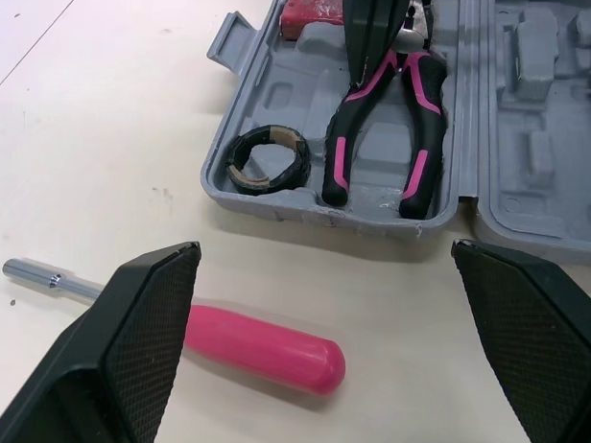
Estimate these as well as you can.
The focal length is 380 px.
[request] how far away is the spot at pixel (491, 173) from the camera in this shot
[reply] about 17.1 centimetres
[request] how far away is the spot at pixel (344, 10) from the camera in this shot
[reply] about 19.8 centimetres
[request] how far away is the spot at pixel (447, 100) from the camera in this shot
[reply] about 19.6 centimetres
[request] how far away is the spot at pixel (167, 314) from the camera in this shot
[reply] about 7.7 centimetres
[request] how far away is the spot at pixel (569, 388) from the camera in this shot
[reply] about 6.0 centimetres
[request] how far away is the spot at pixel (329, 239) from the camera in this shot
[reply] about 18.7 centimetres
